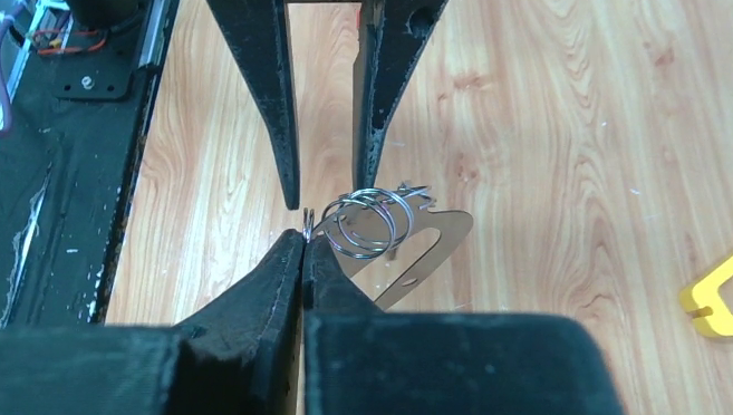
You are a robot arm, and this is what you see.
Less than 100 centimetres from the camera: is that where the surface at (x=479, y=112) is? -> Yes
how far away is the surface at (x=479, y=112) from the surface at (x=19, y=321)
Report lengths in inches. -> 16.0 inches
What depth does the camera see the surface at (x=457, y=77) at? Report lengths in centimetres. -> 43.9 centimetres
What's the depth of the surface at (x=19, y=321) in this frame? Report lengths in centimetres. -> 33.8 centimetres
